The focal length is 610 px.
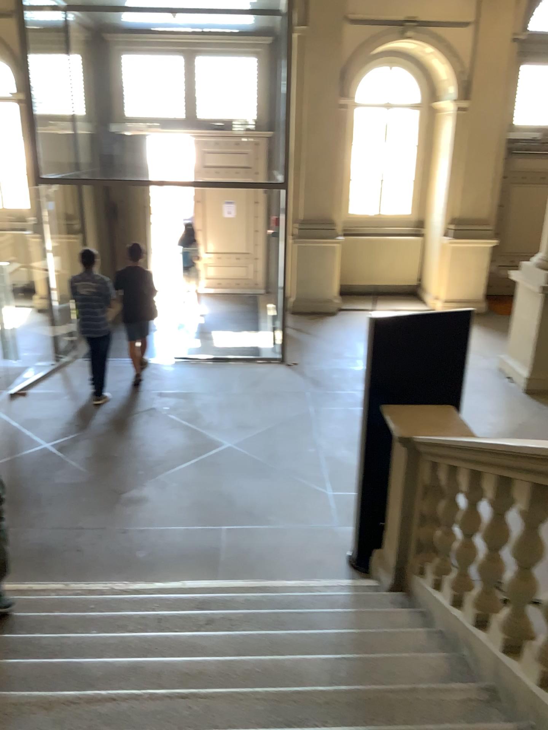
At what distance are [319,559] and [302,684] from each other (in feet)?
6.39

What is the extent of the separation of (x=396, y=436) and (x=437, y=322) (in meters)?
0.82

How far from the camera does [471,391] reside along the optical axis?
4.12m

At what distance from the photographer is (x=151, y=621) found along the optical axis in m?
3.15

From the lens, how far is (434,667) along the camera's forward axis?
261 centimetres

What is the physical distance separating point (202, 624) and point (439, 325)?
2.25 metres

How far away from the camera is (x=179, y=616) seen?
128 inches

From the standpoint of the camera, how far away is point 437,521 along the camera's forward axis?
338 cm

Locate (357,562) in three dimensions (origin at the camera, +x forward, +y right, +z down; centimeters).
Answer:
(427, 59, 143)

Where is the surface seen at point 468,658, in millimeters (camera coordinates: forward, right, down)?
(2652, 848, 1312)

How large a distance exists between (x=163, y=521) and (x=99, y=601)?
136cm

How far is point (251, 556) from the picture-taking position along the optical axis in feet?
14.2

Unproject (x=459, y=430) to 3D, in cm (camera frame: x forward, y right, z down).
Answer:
(343, 105, 41)

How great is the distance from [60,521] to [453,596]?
312 centimetres

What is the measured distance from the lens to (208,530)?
4656 millimetres

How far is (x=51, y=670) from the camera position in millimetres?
2566

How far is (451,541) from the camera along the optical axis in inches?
125
